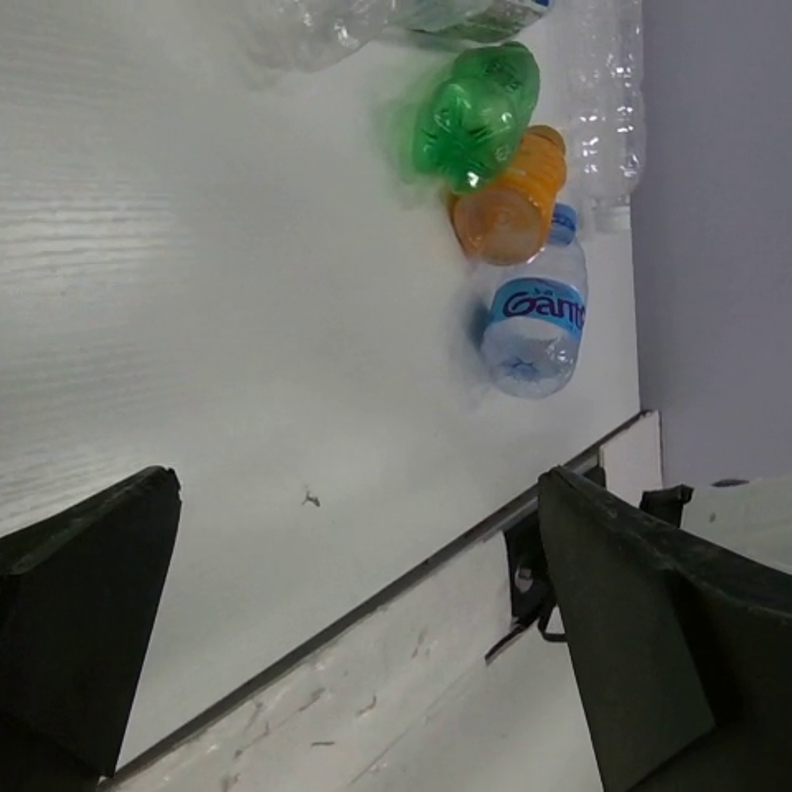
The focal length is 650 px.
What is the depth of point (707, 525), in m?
0.414
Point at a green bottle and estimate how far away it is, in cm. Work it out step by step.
Position in the image: (472, 122)
Endpoints: (436, 88), (520, 137)
Span in the image = √((520 − 436)² + (137 − 88)²) = 97 px
True span ≈ 5.5 cm
Distance = focal length × true span ÷ span in the image = 650 × 5.5 ÷ 97 = 36.9 cm
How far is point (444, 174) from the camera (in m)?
0.372
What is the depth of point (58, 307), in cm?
23.0
